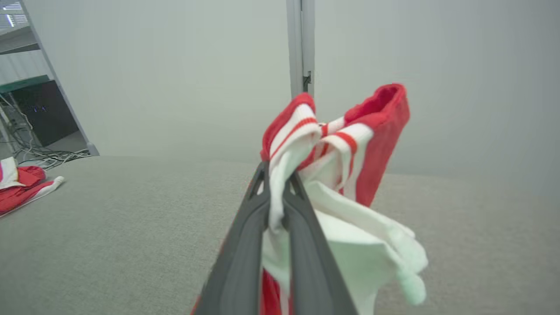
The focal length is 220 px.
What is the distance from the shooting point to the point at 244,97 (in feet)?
2.16

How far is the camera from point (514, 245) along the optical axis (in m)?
0.23

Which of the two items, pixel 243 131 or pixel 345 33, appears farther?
pixel 243 131

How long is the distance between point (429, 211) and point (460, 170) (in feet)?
1.43

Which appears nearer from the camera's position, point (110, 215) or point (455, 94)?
point (110, 215)

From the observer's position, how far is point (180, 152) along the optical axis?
841 mm

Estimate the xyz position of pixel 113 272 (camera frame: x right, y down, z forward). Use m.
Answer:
(-0.189, 0.133, 0.234)

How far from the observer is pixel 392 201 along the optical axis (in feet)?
1.01

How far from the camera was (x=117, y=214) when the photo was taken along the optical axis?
1.051ft

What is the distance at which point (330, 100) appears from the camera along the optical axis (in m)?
0.60

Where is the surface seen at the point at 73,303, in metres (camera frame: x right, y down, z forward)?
(-0.213, 0.154, 0.207)

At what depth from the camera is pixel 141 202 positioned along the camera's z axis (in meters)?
0.34

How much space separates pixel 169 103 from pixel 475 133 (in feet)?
3.04

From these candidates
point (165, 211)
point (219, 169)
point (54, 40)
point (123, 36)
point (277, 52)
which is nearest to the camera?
point (165, 211)

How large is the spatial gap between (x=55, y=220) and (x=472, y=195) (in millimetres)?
649

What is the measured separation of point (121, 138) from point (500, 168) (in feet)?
4.34

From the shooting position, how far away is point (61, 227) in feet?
1.00

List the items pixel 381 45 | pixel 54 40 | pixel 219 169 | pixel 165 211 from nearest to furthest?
pixel 165 211, pixel 219 169, pixel 381 45, pixel 54 40

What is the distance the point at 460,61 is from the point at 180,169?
66.9 cm

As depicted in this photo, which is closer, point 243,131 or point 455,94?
point 455,94

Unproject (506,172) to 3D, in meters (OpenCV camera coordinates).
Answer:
(0.627, 0.047, 0.560)

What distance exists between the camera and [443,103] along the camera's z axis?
0.53m

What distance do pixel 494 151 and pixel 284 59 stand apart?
61.2cm
